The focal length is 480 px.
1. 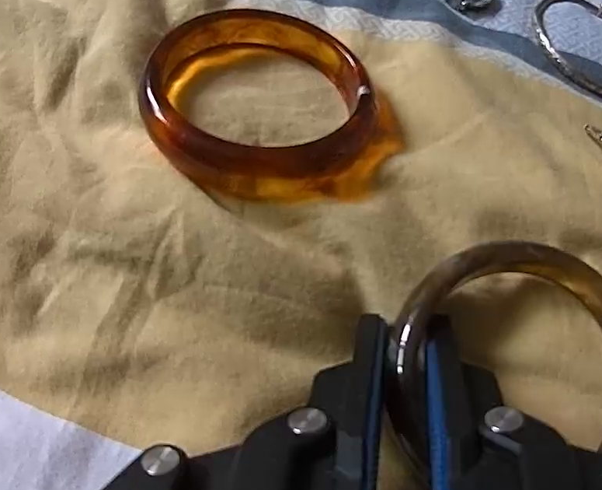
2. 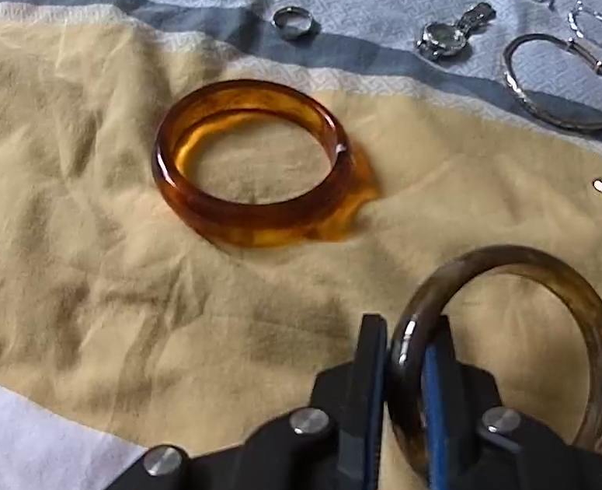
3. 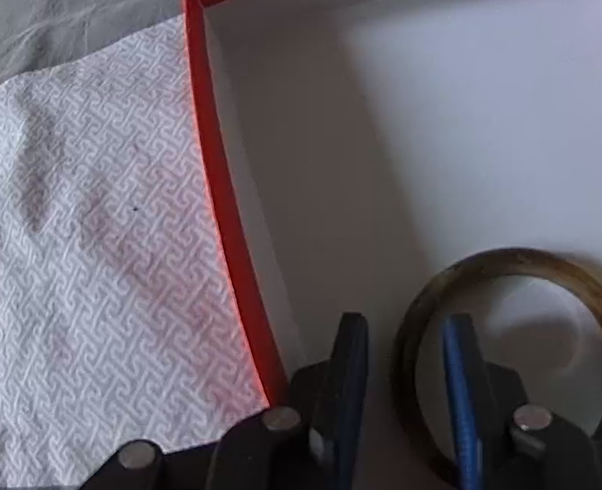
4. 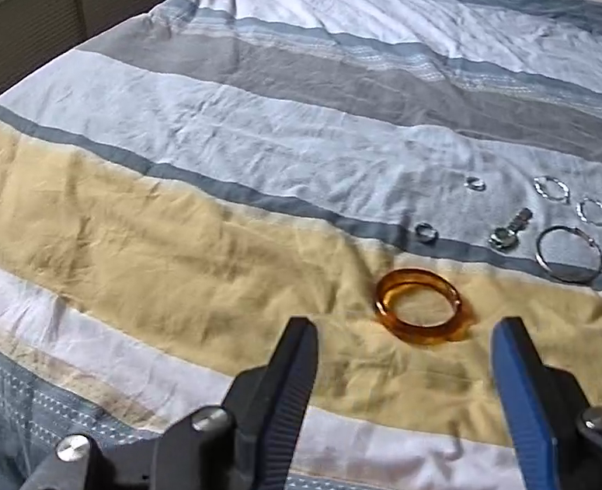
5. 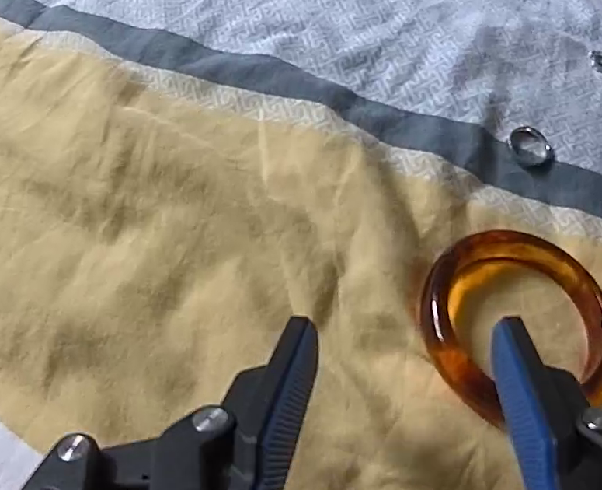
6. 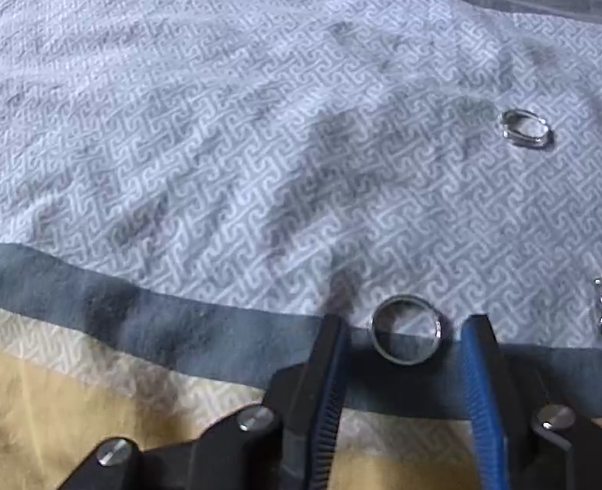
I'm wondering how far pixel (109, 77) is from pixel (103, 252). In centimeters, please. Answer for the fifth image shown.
9.4 cm

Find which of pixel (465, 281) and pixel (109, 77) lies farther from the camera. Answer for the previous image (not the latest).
pixel (109, 77)

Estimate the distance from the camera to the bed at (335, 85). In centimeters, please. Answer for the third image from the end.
64.6 cm

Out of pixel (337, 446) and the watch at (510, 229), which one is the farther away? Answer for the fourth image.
the watch at (510, 229)

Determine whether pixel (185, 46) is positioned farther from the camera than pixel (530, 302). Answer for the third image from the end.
yes

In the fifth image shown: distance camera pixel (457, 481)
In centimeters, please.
13.2 cm

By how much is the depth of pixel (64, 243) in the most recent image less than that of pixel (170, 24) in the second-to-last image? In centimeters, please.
8.5 cm

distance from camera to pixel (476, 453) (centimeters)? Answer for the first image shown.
7.3 cm

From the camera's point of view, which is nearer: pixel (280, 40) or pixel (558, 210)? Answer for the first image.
pixel (558, 210)

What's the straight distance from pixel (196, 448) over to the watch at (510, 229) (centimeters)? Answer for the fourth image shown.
42.9 cm

